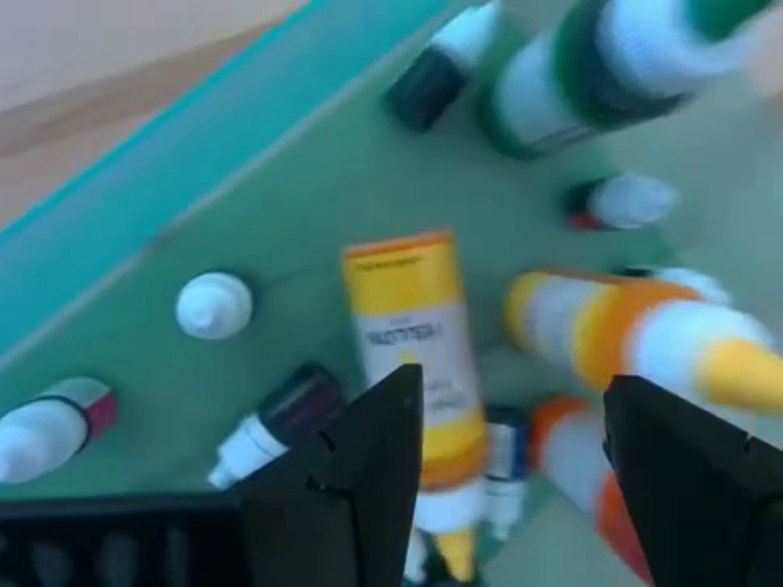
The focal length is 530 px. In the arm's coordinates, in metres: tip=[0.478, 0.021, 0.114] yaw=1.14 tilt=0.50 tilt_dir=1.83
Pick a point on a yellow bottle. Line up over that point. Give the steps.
Yellow bottle: at (400, 271)
Going straight down, the gripper lands at: (432, 353)
Gap right in the image ≈ -0.009 m
Gap up in the image ≈ 0.025 m
Image right, in the arm's axes = (cos(yaw), sin(yaw)) = (cos(1.14), sin(1.14)) = (0.418, 0.909)
Image up, in the arm's axes = (-sin(yaw), cos(yaw)) = (-0.909, 0.418)
Move = gap right * image right + gap up * image up = -0.009 * (0.418, 0.909) + 0.025 * (-0.909, 0.418) = (-0.026, 0.002) m
Goal = tip + move = (0.478, 0.021) + (-0.026, 0.002) = (0.452, 0.023) m
Length of the move = sqrt((-0.026)^2 + 0.002^2) = 0.026 m
Lined up to begin with (within 0.02 m)? 0.026 >= 0.02, so no
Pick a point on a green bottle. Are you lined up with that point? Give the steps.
Green bottle: at (619, 66)
Going straight down, the gripper lands at: (432, 353)
Gap right in the image ≈ 0.024 m
Gap up in the image ≈ 0.070 m
Image right, in the arm's axes = (cos(yaw), sin(yaw)) = (cos(1.14), sin(1.14)) = (0.418, 0.909)
Image up, in the arm's axes = (-sin(yaw), cos(yaw)) = (-0.909, 0.418)
Move = gap right * image right + gap up * image up = 0.024 * (0.418, 0.909) + 0.070 * (-0.909, 0.418) = (-0.054, 0.051) m
Goal = tip + move = (0.478, 0.021) + (-0.054, 0.051) = (0.424, 0.072) m
Length of the move = sqrt((-0.054)^2 + 0.051^2) = 0.074 m
Lined up (within 0.02 m)? 0.074 >= 0.02, so no
